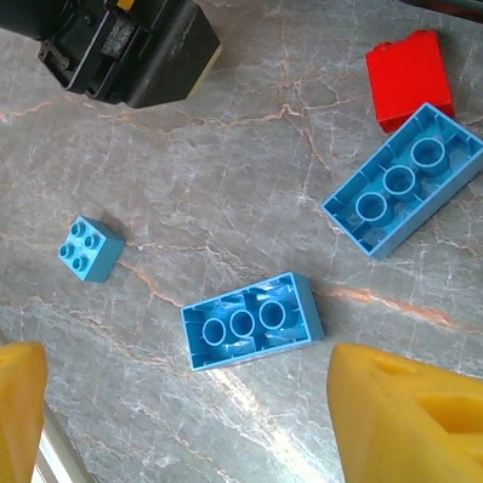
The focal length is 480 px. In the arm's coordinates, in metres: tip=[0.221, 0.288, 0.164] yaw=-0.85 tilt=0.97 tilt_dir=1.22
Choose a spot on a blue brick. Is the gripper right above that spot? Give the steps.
Blue brick: pixel (254, 319)
Spot straight below the gripper: (381, 362)
Gap right in the picture ≈ -0.049 m
Gap up in the picture ≈ 0.019 m
Picture right, in the arm's axes = (cos(yaw), sin(yaw)) = (cos(-0.85), sin(-0.85)) = (0.660, -0.751)
Picture up, in the arm's axes = (-sin(yaw), cos(yaw)) = (0.751, 0.660)
Move = gap right × picture right + gap up × picture up = -0.049 × (0.660, -0.751) + 0.019 × (0.751, 0.660) = (-0.018, 0.049) m
Target = tip + move = (0.221, 0.288) + (-0.018, 0.049) = (0.203, 0.337) m
Distance to move = √((-0.018)² + 0.049²) = 0.052 m
Lined up (within 0.02 m)? 0.052 ≥ 0.02, so no
